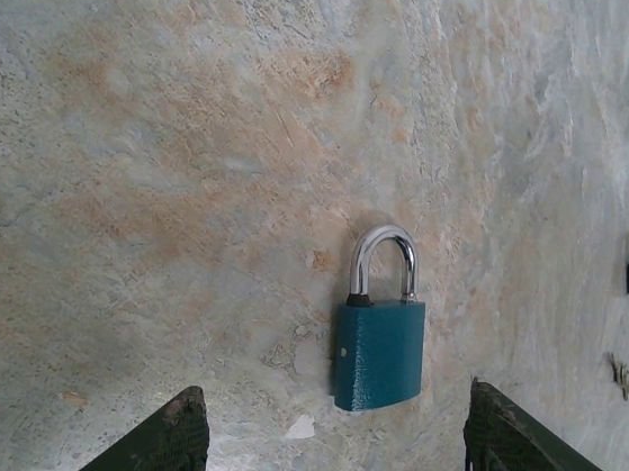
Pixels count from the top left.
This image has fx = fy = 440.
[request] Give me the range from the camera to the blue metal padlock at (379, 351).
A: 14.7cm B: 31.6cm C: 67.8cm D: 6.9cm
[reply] A
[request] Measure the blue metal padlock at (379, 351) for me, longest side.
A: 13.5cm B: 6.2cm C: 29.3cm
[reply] B
